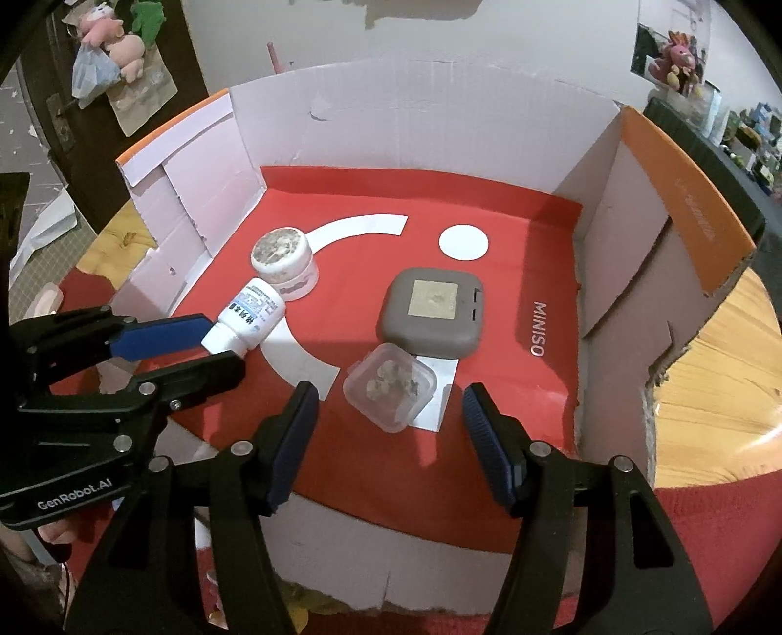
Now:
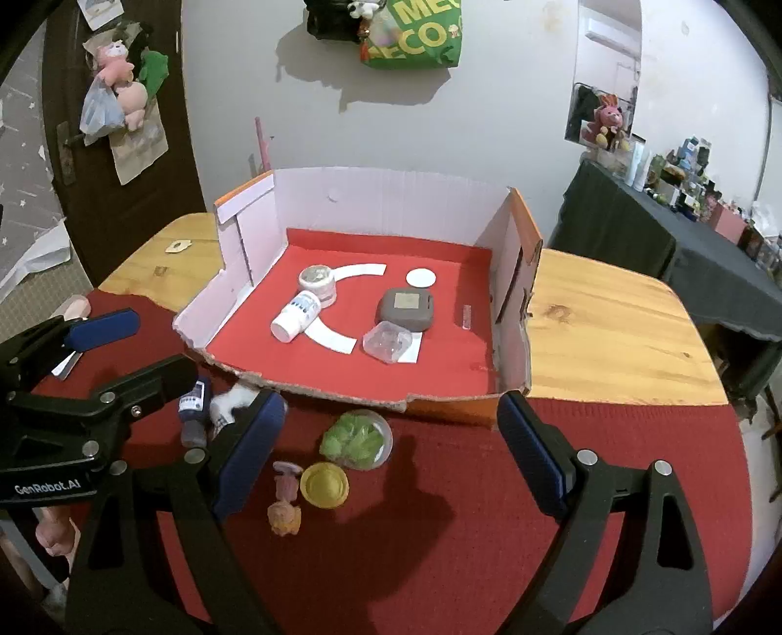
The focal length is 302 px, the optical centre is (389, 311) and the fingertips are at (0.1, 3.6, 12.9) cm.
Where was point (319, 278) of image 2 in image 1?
[280, 255]
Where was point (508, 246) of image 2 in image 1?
[616, 200]
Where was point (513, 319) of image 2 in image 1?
[629, 366]
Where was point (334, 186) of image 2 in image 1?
[319, 96]
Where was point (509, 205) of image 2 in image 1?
[618, 130]
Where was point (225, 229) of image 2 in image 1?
[145, 190]
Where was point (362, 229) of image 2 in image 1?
[371, 160]
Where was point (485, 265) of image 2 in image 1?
[569, 226]
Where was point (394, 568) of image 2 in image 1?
out of view
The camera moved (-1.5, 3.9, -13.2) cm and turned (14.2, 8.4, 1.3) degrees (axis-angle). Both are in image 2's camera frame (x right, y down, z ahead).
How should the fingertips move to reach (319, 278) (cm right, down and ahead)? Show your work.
In image 1: (280, 255)
Lens distortion: small
Without the rotation = (280, 255) rotated by (-14.2, -8.4, -1.3) degrees = (228, 333)
Shift in x = 228 - 319 = -91 px
Pixels from centre = 228 - 389 = -161 px
Depth = (focal length * move right - pixels from centre * move ahead) / shift = (302 * (-1.5) - (-161) * (-13.2)) / (-91) = (-453 - 2125.2) / (-91) = -2578.2 / (-91) = 28.3 cm
Right of the camera ≈ -6.7 cm
Down from the camera ≈ -3.2 cm
From the fingertips = (right, down, depth) - fingertips = (-6.7, -3.2, 28.3) - (0.1, 3.6, 12.9) = (-6.8, -6.8, 15.4) cm
Between the fingers? no
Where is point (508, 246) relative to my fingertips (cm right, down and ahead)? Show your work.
In image 1: (616, 200)
Lens distortion: too large to triangulate
Estimated depth ≈ 28.5 cm
Right of the camera ≈ 12.1 cm
Down from the camera ≈ -6.6 cm
From the fingertips = (right, down, depth) - fingertips = (12.1, -6.6, 28.5) - (0.1, 3.6, 12.9) = (12.0, -10.2, 15.6) cm
Between the fingers? no
